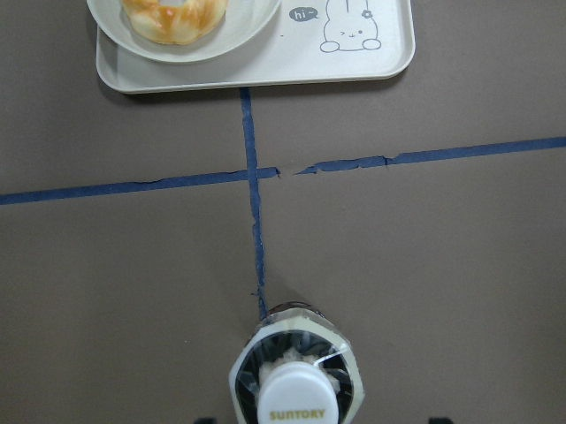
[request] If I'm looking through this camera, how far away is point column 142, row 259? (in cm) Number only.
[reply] 37.5
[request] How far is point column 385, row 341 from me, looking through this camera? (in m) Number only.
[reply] 0.356
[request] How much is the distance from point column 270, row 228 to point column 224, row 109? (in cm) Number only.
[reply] 12.5
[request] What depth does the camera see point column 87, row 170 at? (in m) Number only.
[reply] 0.390
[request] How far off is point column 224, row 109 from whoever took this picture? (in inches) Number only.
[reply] 15.6
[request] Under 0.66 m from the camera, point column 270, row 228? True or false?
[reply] true
